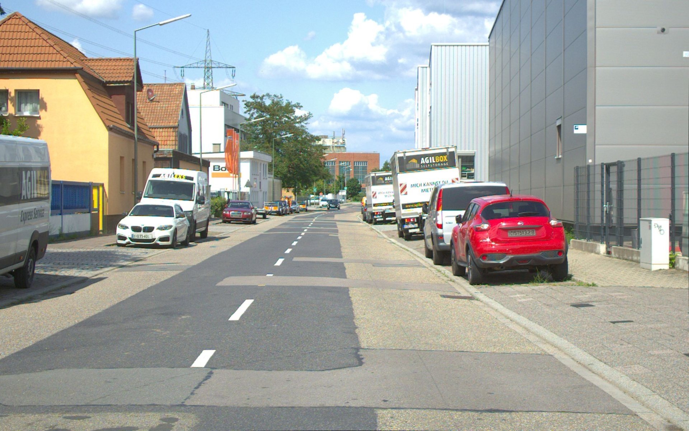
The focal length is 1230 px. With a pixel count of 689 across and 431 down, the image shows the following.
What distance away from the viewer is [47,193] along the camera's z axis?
20.8 meters

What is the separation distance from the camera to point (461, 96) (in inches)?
3037

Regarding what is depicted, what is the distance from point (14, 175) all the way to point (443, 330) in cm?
758

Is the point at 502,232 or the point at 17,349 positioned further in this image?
the point at 502,232

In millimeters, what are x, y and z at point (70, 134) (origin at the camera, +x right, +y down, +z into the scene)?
(-10410, -2896, 47062)

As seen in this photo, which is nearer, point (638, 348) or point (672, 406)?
point (672, 406)

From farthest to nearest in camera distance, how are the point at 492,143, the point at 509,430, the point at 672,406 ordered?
the point at 492,143 → the point at 672,406 → the point at 509,430

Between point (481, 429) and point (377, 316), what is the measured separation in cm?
747

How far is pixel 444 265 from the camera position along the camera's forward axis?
27895 millimetres

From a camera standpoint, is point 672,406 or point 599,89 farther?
point 599,89

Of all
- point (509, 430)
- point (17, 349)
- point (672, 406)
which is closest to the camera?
point (509, 430)

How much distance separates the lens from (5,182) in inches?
699

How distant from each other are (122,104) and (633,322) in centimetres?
3798

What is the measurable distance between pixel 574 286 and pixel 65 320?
878 centimetres

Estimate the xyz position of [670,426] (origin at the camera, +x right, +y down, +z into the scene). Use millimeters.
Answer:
(2272, 1480, 8498)

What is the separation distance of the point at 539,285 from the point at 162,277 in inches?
272

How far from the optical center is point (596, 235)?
30.4m

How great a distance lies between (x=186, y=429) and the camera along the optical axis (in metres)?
7.99

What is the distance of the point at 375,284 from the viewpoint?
2108cm

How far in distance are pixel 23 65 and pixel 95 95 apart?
2.96 metres

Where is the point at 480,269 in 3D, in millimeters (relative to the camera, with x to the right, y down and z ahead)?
(2486, 1046, 22126)

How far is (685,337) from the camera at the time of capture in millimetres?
12794

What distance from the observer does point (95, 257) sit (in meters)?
29.5
